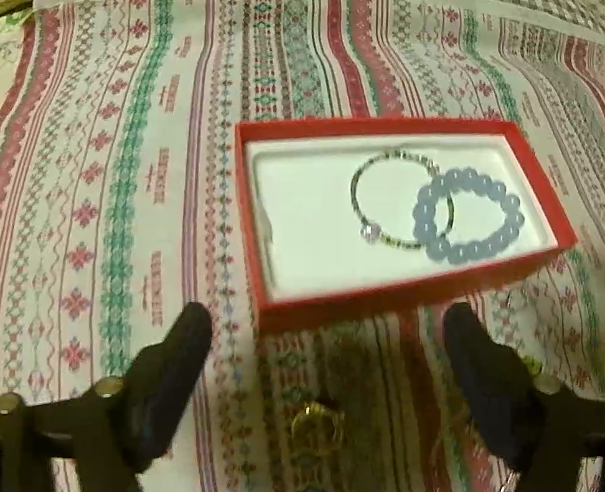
What is the depth value of the spot at pixel column 284, row 222 (cm)?
=> approximately 17.9 cm
please estimate depth for the spot at pixel column 223, row 328
I need it in cm.
=> approximately 18.6 cm
Nearer to camera: the spot at pixel column 58, row 223, or the spot at pixel column 433, row 453?
=> the spot at pixel column 433, row 453
How far is the spot at pixel column 280, row 164 from me, looking through this camera (cm)?
=> approximately 18.8 cm
From the camera's point of view, how much farther is the spot at pixel column 179, row 61 than the spot at pixel column 281, row 411 (cm)?
=> approximately 8.5 cm
